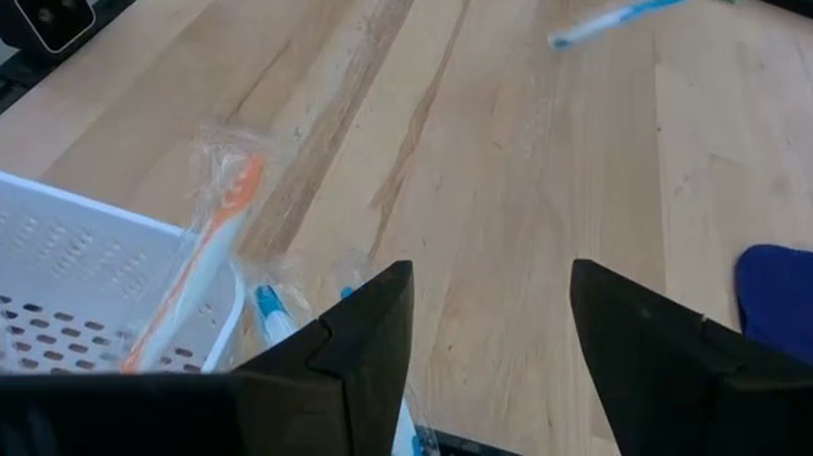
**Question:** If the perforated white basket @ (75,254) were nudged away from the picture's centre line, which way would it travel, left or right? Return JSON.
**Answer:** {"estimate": "left"}

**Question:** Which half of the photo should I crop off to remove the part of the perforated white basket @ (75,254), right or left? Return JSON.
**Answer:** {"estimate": "left"}

